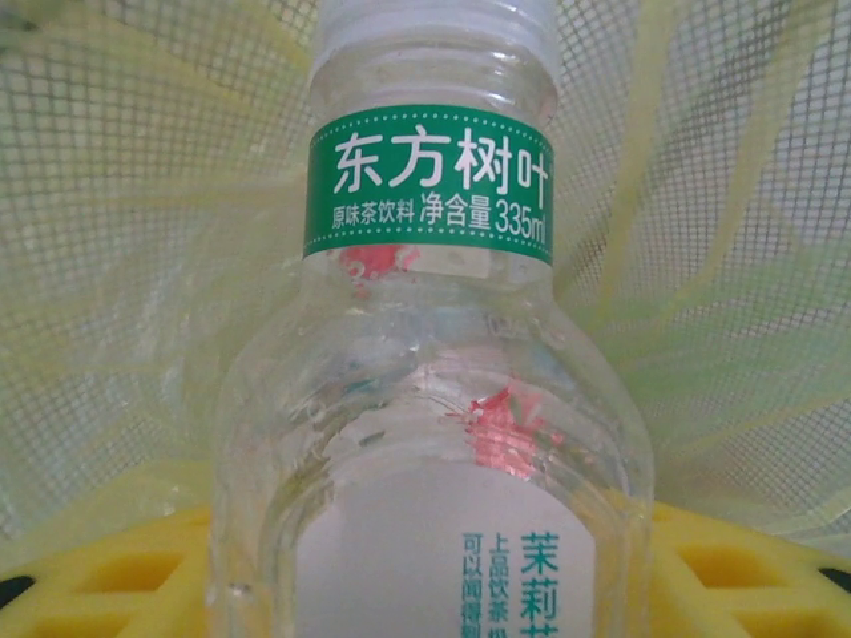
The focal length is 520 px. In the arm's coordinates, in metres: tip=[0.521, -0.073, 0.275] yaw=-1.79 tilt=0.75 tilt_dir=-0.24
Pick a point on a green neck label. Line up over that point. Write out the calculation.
Green neck label: at (428, 186)
Spot straight below the gripper: (422, 518)
Gap right in the picture ≈ 0.000 m
Gap up in the picture ≈ 0.046 m
Picture right, in the arm's axes = (cos(yaw), sin(yaw)) = (cos(-1.79), sin(-1.79)) = (-0.217, -0.976)
Picture up, in the arm's axes = (-sin(yaw), cos(yaw)) = (0.976, -0.217)
Move = gap right × picture right + gap up × picture up = 0.000 × (-0.217, -0.976) + 0.046 × (0.976, -0.217) = (0.045, -0.010) m
New position = tip + move = (0.521, -0.073) + (0.045, -0.010) = (0.566, -0.083) m
Distance to move = √(0.045² + (-0.010)²) = 0.046 m
Lined up before moving (within 0.02 m)? 0.046 ≥ 0.02, so no
